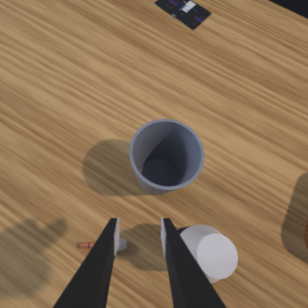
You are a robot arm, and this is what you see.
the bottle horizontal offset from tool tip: 5.1 cm right.
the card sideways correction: 7.5 cm right.
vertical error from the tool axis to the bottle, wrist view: 2.9 cm down.
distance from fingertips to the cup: 15.2 cm.
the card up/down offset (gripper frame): 24.5 cm up.
